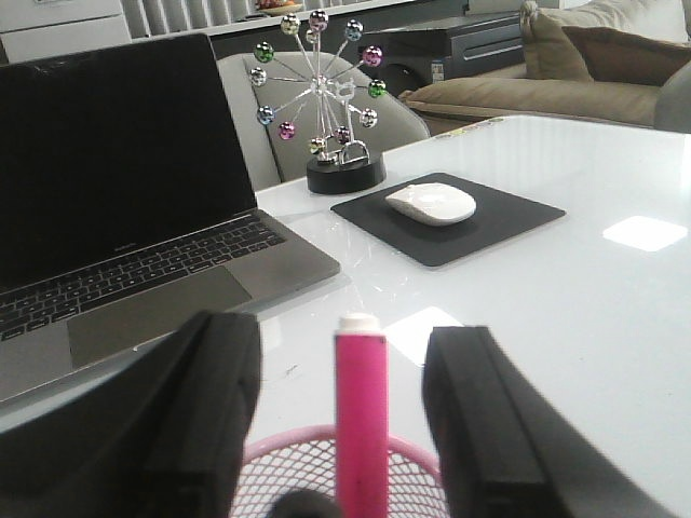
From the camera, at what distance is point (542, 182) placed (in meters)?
0.60

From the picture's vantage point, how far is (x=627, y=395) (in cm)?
29.9

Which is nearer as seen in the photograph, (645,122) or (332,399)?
(332,399)

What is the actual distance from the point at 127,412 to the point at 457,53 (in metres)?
1.86

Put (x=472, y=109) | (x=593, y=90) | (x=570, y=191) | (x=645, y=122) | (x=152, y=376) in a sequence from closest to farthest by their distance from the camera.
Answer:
(x=152, y=376) → (x=570, y=191) → (x=645, y=122) → (x=593, y=90) → (x=472, y=109)

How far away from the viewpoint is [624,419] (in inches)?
11.22

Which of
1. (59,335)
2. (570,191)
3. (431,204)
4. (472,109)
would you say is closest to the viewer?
(59,335)

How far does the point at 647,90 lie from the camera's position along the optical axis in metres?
1.18

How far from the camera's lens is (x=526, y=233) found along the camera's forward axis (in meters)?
0.49

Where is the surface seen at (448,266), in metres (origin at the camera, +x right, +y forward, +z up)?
(0.088, 0.459, -0.025)

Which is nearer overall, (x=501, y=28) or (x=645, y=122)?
(x=645, y=122)

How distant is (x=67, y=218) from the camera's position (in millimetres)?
546

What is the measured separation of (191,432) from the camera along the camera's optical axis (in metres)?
0.08

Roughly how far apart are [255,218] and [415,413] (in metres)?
0.36

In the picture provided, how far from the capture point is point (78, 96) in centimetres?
53.7

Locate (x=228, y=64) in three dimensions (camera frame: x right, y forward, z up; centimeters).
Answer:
(-19.7, 89.4, 29.0)

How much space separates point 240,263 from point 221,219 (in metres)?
0.13

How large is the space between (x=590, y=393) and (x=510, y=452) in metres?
0.26

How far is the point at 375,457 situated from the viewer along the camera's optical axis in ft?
0.37

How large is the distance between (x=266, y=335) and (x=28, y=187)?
0.30 meters

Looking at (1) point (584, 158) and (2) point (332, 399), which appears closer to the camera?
(2) point (332, 399)

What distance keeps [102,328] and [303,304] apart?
0.16 meters

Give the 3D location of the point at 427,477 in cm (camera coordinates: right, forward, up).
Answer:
(2.5, 16.4, -7.3)
